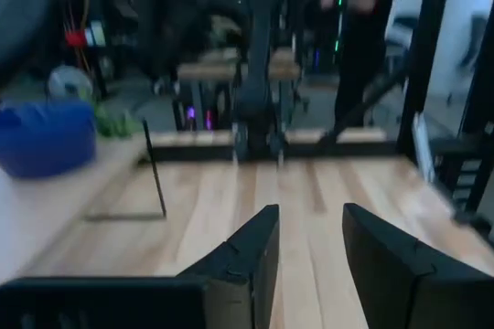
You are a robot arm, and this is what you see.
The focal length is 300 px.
Question: left or right to line up w/ the blue bowl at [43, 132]?
[A] left
[B] right
Answer: [A] left

Question: In this picture, how far from the camera is the blue bowl?
[A] 1242 mm
[B] 623 mm
[C] 313 mm
[D] 157 mm
Answer: [C] 313 mm

